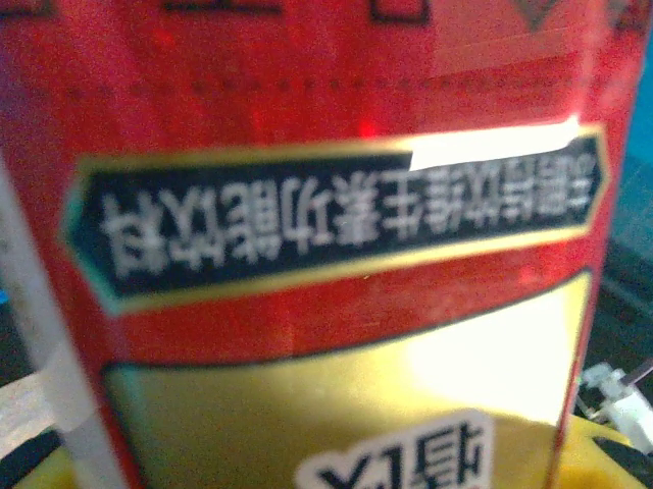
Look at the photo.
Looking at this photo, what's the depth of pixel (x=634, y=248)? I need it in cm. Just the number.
55.3
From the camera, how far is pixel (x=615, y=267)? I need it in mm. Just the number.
578
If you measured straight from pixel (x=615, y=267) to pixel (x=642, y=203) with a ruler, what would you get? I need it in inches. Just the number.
4.0
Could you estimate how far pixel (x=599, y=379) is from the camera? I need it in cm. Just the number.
34.5
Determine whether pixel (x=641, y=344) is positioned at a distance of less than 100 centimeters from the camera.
Yes
